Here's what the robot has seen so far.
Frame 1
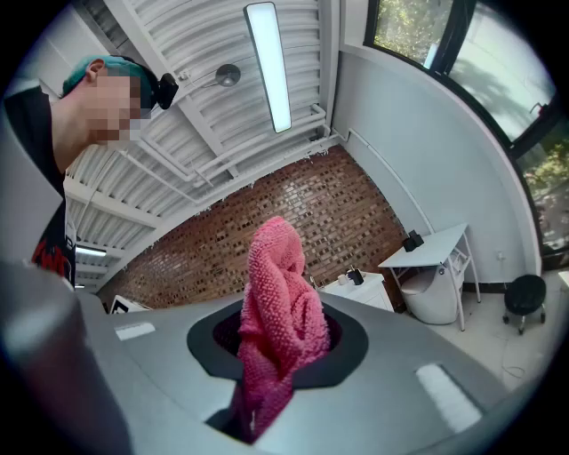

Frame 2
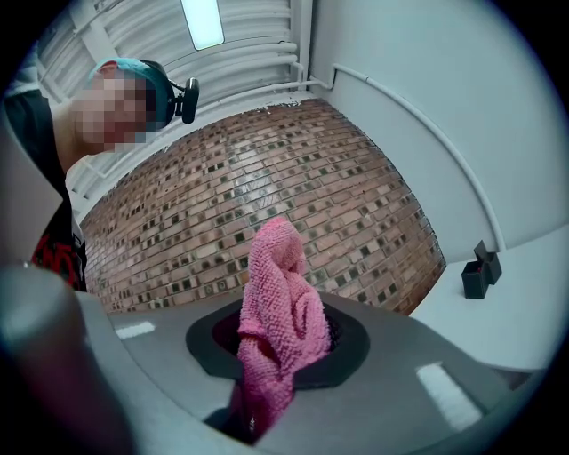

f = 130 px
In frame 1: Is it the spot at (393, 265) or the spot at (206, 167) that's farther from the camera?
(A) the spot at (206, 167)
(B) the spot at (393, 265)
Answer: A
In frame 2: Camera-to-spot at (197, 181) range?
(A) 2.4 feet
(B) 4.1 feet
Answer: A
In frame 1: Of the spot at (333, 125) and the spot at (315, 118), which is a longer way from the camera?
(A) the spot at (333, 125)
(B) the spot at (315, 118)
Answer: A
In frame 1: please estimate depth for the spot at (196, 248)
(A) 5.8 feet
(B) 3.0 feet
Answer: A
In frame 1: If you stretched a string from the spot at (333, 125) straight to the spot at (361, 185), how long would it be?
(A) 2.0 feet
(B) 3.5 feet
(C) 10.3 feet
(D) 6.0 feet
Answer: B
